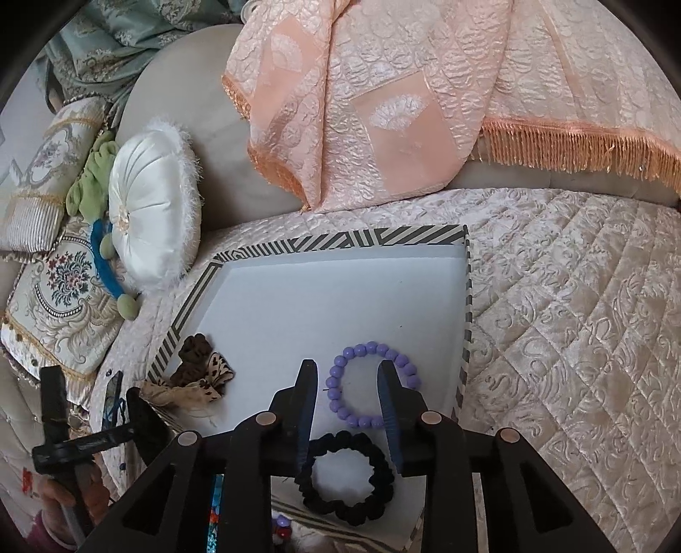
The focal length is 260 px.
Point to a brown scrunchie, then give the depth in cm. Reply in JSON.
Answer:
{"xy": [194, 353], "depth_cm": 25.6}

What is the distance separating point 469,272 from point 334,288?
5.13 inches

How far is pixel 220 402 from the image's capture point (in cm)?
22.5

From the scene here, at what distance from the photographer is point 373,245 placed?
240 mm

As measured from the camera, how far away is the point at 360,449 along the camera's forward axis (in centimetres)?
14.7

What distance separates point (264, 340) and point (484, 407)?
0.202 m

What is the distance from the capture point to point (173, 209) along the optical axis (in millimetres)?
371

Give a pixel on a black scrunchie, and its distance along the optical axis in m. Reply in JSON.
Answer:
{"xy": [345, 475], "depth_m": 0.145}

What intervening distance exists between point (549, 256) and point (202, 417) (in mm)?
367

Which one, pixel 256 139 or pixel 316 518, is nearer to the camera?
pixel 316 518

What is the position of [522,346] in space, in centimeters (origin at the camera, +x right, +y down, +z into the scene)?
(12.6, 3.1, 15.1)

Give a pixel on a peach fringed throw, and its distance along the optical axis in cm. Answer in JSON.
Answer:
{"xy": [382, 97], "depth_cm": 21.9}

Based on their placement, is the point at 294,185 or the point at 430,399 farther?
the point at 294,185

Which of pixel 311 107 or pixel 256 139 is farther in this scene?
pixel 256 139

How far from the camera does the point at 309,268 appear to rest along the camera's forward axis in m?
0.287

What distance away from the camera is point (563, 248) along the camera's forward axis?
0.171m

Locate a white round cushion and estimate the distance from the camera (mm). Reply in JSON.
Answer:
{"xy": [155, 216], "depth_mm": 367}

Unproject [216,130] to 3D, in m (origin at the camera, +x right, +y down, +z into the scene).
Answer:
(-0.228, -0.311, 0.360)

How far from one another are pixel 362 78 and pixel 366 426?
1.101ft

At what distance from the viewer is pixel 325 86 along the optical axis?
0.237 metres

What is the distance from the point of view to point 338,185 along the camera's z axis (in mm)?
339

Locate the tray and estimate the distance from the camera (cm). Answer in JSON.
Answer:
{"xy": [340, 243], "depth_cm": 25.3}
